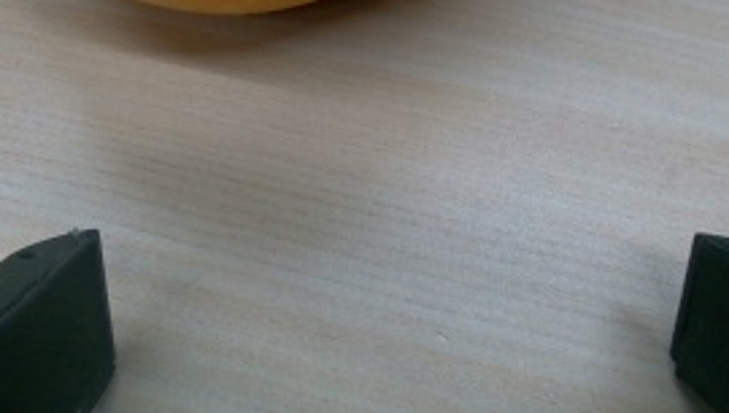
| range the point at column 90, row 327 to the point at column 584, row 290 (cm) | 8.1 |
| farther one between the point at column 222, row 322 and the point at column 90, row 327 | point at column 222, row 322 |
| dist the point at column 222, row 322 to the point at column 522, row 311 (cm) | 5.2 |
